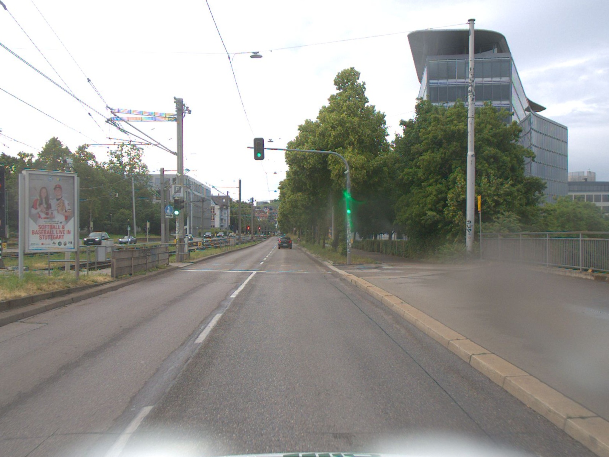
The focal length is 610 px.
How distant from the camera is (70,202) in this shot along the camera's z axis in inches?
600

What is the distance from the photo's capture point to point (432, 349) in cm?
807

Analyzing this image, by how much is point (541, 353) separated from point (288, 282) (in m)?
12.8

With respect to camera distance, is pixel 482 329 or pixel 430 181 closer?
pixel 482 329

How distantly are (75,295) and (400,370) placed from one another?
9.04m

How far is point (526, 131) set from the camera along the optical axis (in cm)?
3207

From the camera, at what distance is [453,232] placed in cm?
3057

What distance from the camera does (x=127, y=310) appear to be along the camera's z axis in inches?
467

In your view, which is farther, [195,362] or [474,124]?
[474,124]

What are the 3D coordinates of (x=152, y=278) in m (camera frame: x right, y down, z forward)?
(-5.13, 1.59, 20.73)

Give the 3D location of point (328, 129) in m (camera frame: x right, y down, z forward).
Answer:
(1.50, -5.87, 38.17)

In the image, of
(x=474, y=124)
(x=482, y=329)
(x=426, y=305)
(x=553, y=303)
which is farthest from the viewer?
(x=474, y=124)

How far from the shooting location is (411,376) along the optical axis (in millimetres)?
6561

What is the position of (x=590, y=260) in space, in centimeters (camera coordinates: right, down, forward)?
(863, 92, 1864)

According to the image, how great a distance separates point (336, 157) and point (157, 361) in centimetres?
2899

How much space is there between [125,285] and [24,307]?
602cm

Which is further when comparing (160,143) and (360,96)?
(360,96)

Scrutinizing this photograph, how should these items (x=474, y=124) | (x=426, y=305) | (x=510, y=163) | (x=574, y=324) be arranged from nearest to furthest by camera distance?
(x=574, y=324), (x=426, y=305), (x=510, y=163), (x=474, y=124)

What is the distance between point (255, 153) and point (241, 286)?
1366 centimetres

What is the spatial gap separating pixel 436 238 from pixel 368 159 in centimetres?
614

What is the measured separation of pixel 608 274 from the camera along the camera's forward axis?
17.4 meters

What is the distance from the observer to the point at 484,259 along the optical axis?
2706 cm

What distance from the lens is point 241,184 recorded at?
76.1 meters
